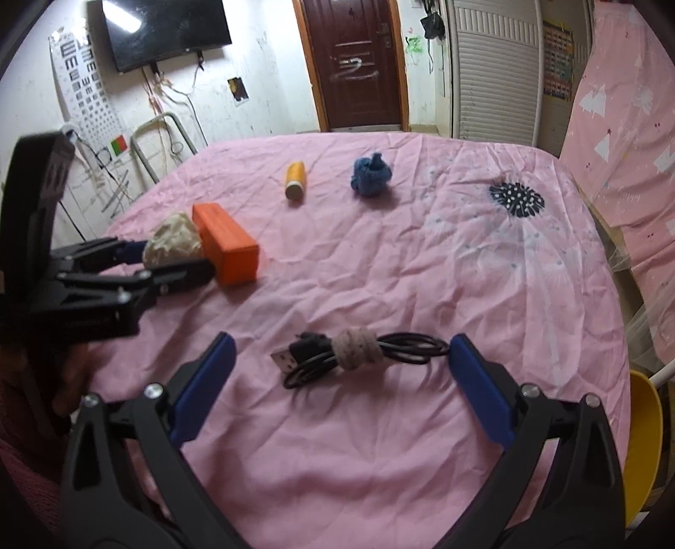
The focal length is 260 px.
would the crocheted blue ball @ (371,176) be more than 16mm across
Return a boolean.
true

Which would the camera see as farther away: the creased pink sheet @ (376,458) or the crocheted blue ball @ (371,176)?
the crocheted blue ball

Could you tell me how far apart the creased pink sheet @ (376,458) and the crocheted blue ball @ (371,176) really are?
~17.8cm

